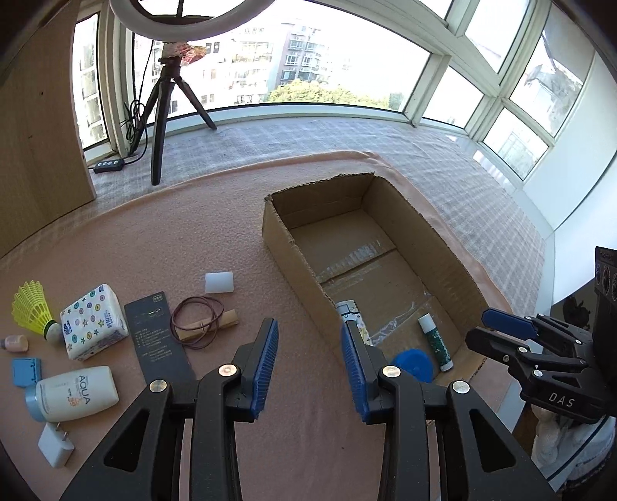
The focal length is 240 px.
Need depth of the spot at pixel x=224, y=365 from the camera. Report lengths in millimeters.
~78 mm

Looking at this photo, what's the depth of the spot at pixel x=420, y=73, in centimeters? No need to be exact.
~57 cm

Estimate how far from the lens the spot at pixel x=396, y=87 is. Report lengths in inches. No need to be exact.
~24 in

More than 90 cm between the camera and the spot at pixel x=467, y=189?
nope

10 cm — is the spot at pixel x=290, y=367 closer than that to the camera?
nope

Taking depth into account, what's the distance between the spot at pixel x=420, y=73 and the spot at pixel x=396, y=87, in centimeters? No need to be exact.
~13 cm

